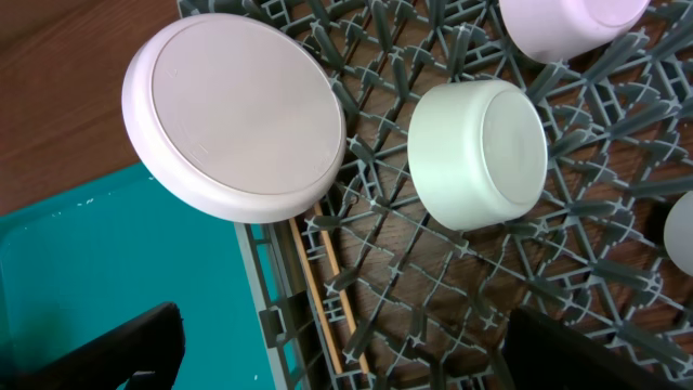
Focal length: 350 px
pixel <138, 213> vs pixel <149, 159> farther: pixel <138, 213>
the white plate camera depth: 26.5 cm
